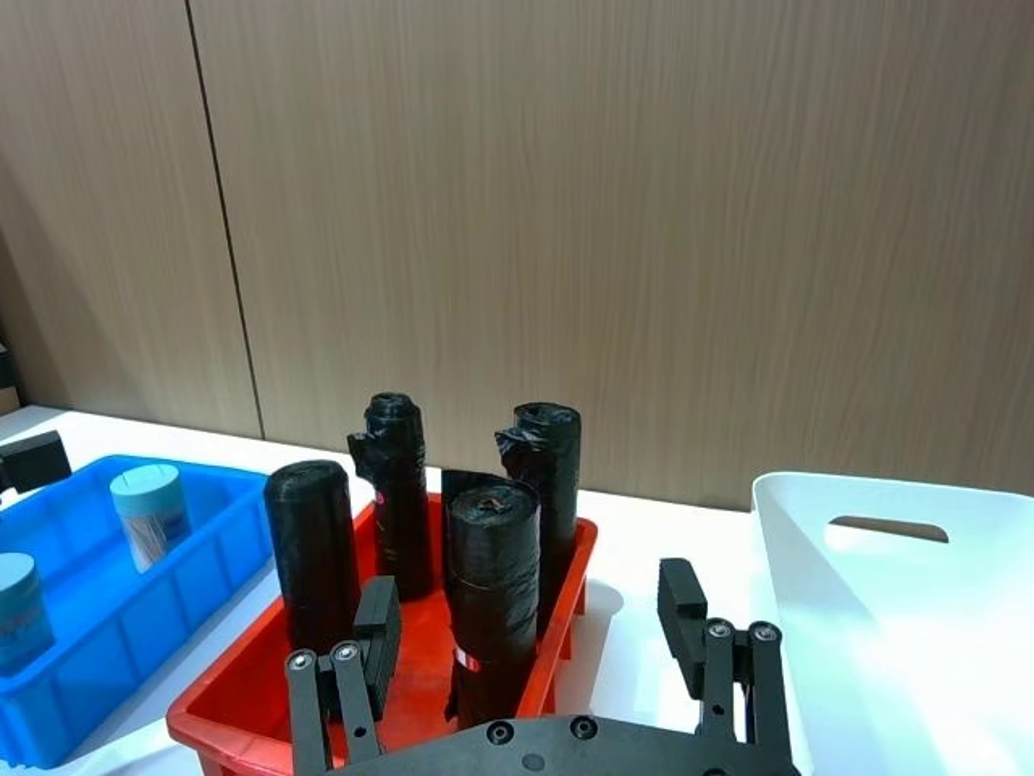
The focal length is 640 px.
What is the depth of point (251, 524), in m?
0.520
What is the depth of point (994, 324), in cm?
49.2
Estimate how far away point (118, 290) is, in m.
0.758
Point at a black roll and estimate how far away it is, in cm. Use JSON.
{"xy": [390, 451], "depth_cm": 44.6}
